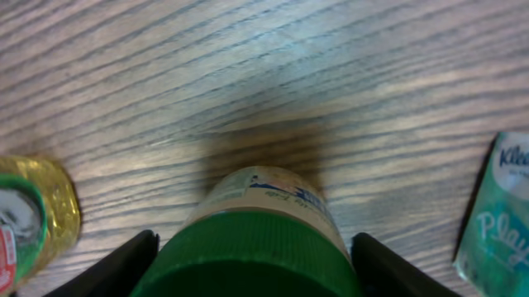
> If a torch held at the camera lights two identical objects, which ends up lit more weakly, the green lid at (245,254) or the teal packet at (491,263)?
The teal packet.
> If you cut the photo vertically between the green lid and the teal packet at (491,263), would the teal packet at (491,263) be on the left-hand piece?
No.
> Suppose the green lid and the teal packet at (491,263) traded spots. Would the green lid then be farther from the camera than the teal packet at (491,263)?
Yes.
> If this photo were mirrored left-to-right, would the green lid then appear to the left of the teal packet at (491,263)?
No.
